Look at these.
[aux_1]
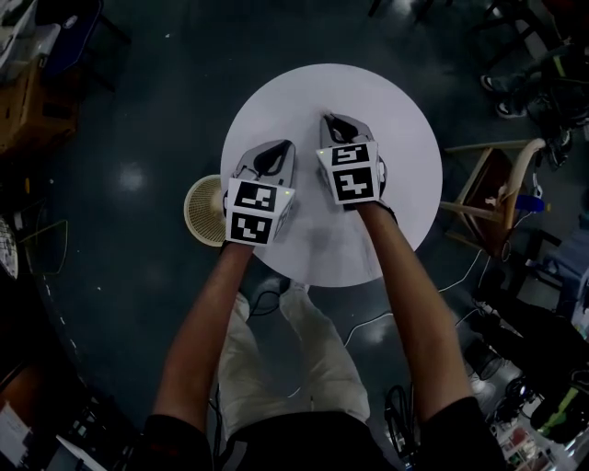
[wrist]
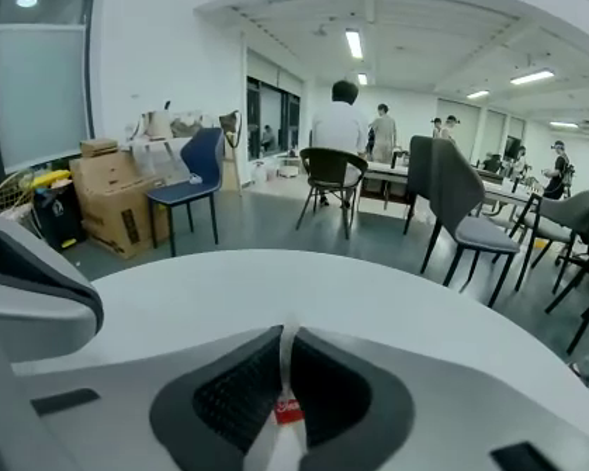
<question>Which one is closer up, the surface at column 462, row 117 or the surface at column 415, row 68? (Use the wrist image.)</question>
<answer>The surface at column 415, row 68.</answer>
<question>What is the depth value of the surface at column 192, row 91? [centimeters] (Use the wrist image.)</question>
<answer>Roughly 220 centimeters.</answer>
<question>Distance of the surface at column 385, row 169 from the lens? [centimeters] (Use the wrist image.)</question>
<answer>Roughly 199 centimeters.</answer>
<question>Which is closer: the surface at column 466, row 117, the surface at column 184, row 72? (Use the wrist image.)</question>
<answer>The surface at column 184, row 72.</answer>
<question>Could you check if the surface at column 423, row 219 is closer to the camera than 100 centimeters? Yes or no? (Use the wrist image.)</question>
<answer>No.</answer>
